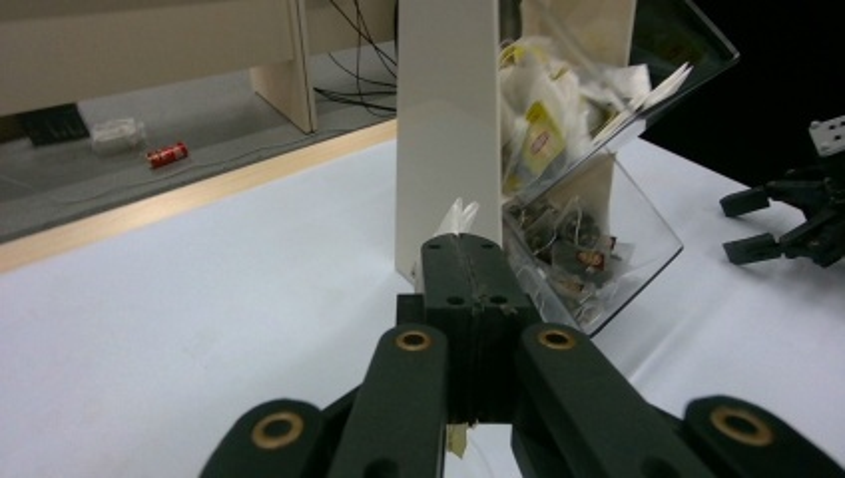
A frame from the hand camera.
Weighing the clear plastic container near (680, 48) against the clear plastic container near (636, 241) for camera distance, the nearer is the clear plastic container near (680, 48).
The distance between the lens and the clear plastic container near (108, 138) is 165 centimetres.
